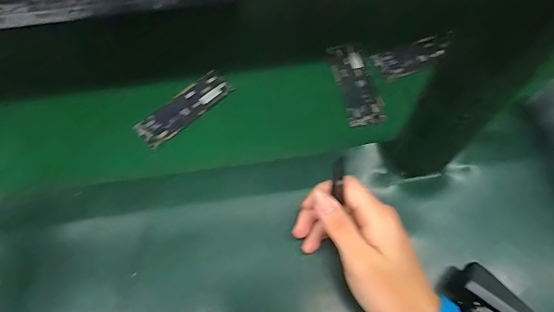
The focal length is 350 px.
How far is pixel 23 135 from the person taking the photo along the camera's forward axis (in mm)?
422

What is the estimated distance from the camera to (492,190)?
37.7 centimetres

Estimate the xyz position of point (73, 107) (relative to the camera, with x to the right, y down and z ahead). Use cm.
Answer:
(-25.8, -6.1, 43.8)

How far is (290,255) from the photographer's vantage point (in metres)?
0.340

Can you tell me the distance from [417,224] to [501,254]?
100 millimetres

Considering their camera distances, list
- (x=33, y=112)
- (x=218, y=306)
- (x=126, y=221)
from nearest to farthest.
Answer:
(x=218, y=306), (x=126, y=221), (x=33, y=112)

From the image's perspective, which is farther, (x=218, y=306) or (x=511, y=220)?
(x=511, y=220)

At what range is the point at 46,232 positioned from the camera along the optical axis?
36.0 cm

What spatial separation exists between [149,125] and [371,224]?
0.283 m

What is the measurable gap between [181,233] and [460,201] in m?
0.304

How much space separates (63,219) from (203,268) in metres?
0.162

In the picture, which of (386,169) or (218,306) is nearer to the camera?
(218,306)

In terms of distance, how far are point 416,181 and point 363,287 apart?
0.150m

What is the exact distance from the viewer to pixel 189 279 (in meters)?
0.343

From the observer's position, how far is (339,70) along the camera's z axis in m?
0.442

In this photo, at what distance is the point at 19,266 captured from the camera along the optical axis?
0.349 m

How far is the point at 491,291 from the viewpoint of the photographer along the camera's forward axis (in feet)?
0.956

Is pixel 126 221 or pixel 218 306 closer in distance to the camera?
pixel 218 306

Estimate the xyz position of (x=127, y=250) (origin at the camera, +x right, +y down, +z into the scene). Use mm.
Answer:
(-154, 97, 355)

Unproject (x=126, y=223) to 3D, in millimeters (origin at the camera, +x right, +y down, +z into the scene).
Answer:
(-160, 72, 367)

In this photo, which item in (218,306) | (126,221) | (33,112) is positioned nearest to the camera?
(218,306)

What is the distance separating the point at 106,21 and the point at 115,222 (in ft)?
0.983

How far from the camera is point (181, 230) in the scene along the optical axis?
364 mm
